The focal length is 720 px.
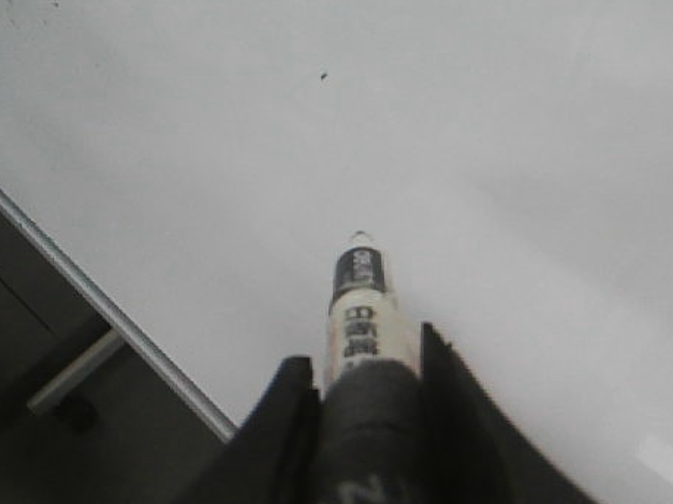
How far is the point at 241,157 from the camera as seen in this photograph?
37.6 centimetres

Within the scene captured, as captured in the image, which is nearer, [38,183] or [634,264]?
[634,264]

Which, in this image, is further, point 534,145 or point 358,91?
point 358,91

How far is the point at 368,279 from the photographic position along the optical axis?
167 mm

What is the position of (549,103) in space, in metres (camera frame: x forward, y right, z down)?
(0.253, 0.076, -0.053)

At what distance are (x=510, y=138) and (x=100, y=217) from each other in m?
0.311

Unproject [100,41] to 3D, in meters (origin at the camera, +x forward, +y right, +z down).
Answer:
(0.427, -0.139, -0.124)

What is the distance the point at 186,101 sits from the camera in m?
0.391

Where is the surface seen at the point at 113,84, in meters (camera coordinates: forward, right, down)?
(0.431, -0.132, -0.100)

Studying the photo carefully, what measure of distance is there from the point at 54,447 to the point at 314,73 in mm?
1056

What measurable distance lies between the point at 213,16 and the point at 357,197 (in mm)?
121

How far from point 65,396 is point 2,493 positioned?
0.165 m

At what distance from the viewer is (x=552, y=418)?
0.287 meters

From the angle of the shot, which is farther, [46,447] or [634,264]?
[46,447]

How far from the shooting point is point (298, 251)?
36.4 cm

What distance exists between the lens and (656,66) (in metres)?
0.225

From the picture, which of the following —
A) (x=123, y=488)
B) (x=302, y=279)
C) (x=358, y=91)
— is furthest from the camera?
(x=123, y=488)

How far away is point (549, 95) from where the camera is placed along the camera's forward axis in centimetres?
25.2

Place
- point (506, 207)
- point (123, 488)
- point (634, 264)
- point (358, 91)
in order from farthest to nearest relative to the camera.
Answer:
point (123, 488)
point (358, 91)
point (506, 207)
point (634, 264)

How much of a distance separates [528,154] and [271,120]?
13.9cm

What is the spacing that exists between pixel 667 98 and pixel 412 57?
102 mm

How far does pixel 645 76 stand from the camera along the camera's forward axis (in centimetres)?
22.7

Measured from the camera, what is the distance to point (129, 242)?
46.9cm
